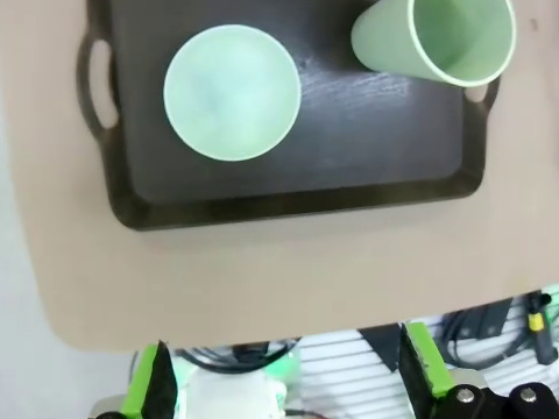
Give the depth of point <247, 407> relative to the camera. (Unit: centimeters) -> 56.0 cm
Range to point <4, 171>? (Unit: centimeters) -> 114.6 cm
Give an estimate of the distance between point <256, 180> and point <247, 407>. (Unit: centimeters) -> 34.3 cm
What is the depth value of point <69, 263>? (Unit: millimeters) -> 425 mm
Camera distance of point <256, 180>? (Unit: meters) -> 0.420 m
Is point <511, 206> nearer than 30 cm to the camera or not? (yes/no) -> no
